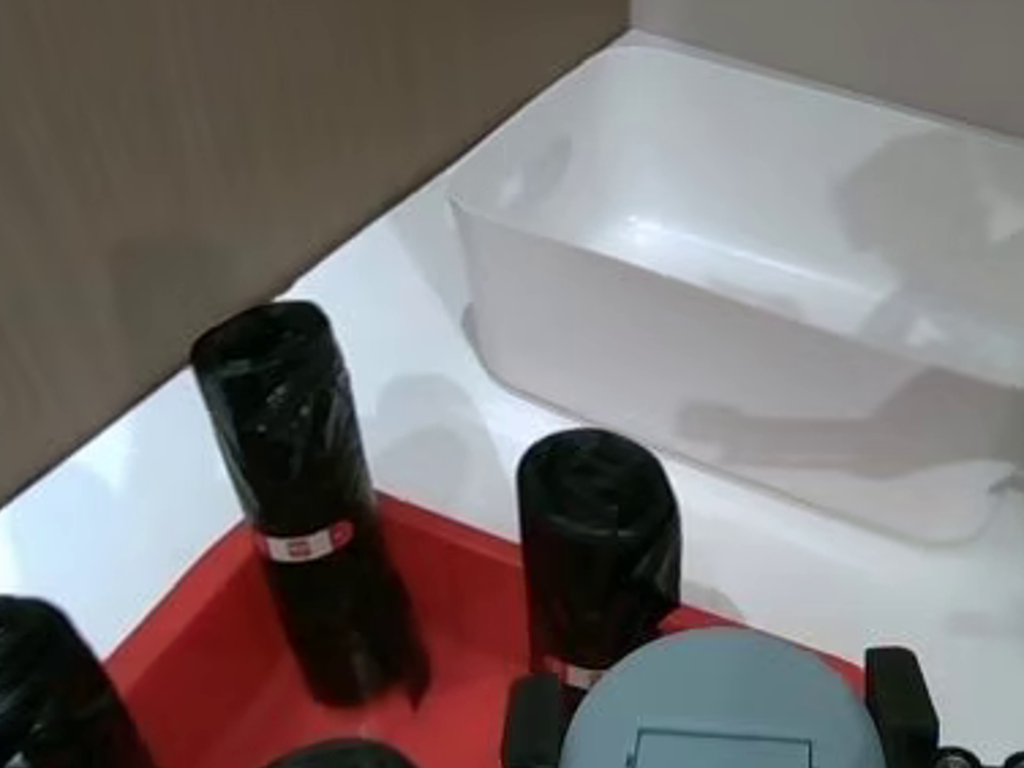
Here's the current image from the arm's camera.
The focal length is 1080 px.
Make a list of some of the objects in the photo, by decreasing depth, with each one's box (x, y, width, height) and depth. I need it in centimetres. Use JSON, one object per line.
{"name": "black plastic bag roll", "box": [191, 302, 237, 403], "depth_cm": 33.0}
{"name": "black plastic bag roll", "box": [517, 428, 164, 261], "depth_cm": 29.7}

